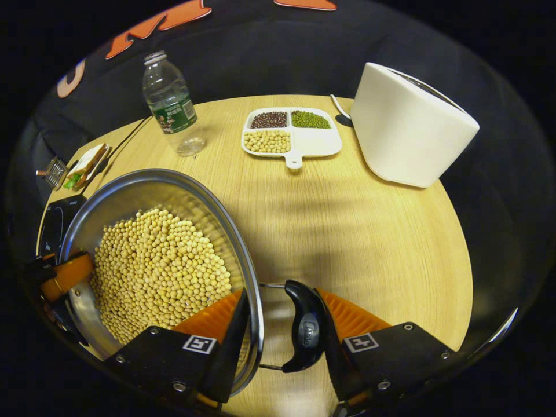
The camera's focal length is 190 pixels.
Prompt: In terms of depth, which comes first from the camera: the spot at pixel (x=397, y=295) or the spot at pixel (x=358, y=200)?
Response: the spot at pixel (x=397, y=295)

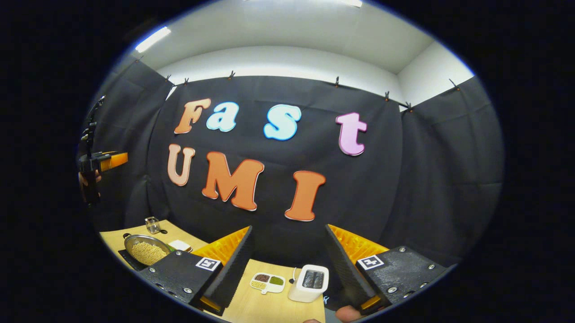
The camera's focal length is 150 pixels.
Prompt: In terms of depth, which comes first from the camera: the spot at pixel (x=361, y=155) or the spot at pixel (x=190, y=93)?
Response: the spot at pixel (x=361, y=155)

